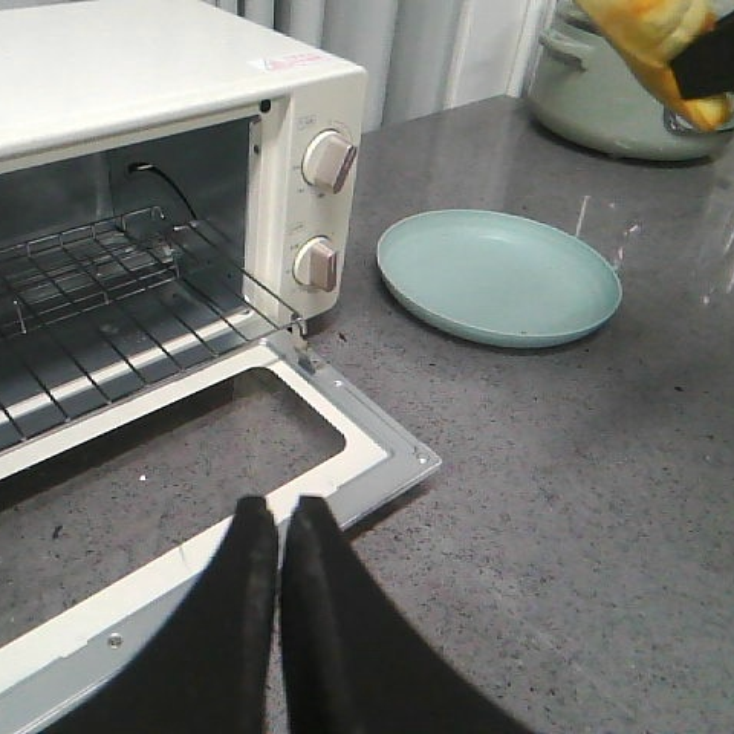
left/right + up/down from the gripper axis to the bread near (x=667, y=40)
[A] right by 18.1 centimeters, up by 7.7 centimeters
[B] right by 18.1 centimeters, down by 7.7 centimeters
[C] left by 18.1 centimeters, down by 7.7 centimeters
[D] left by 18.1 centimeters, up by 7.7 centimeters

A

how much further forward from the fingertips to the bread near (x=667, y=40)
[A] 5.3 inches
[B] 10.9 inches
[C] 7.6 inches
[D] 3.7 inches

B

